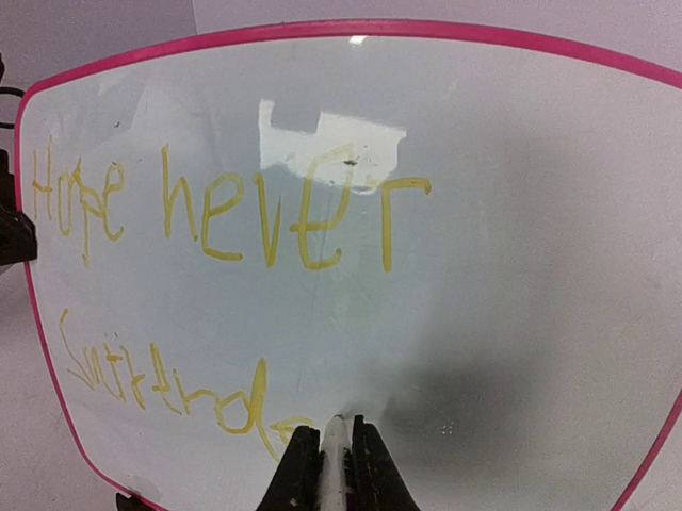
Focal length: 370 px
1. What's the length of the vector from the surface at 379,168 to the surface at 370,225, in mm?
19 mm
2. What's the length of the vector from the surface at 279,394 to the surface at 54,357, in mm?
170 mm
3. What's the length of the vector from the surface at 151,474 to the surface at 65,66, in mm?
634 mm
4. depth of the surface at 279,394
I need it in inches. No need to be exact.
6 in
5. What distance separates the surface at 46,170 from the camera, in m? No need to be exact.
0.15 m
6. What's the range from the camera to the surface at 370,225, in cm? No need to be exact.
12 cm
